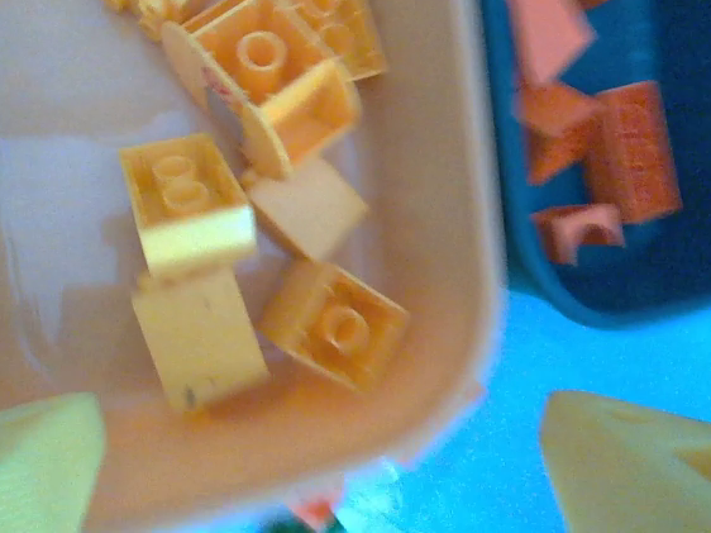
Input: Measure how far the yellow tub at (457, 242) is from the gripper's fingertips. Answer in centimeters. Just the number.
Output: 9.9
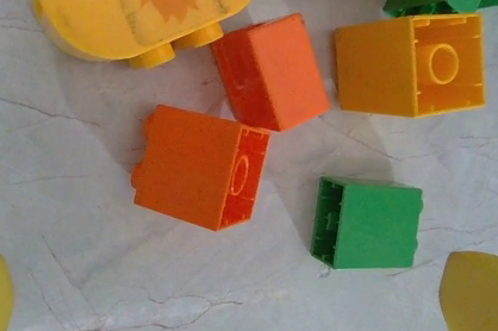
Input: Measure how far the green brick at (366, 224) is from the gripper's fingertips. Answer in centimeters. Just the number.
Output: 9.6
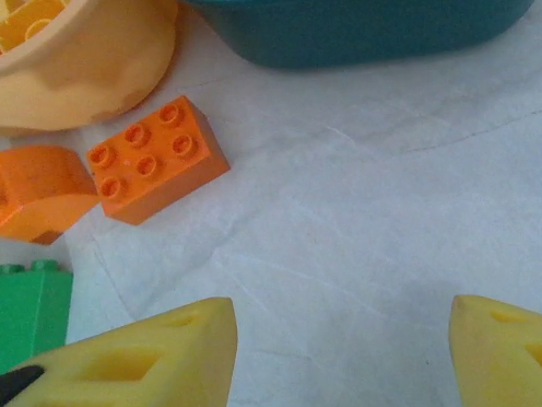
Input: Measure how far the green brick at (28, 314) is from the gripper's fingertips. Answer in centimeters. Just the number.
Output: 13.8
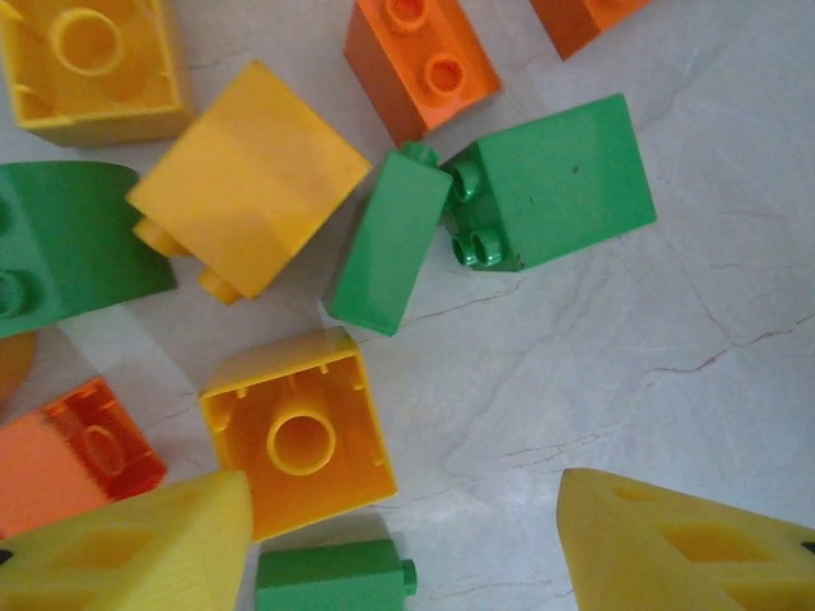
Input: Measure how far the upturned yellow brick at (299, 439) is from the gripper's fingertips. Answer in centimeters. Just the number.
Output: 2.6
